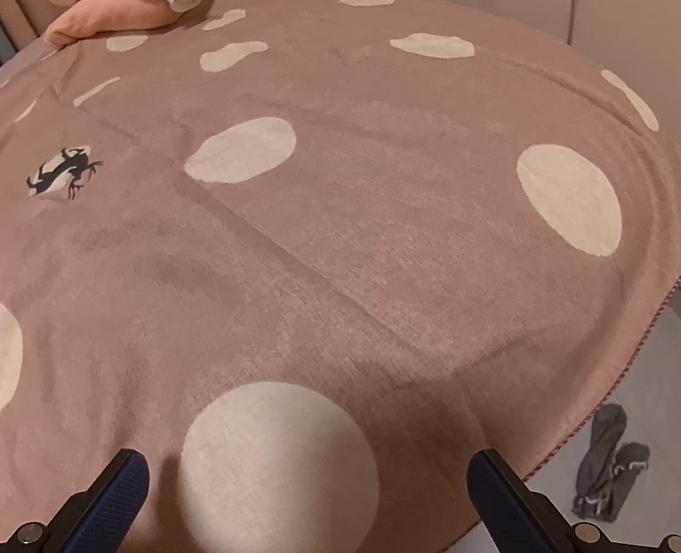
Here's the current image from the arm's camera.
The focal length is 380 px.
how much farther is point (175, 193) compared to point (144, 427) 7.8 cm
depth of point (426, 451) 11.4 cm
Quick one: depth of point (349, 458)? 11.3 cm
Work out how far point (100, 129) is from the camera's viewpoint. 28.5 cm
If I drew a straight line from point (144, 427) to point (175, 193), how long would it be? 13.2 cm
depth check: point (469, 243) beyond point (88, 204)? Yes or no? no
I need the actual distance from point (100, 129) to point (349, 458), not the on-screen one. 34.6 cm
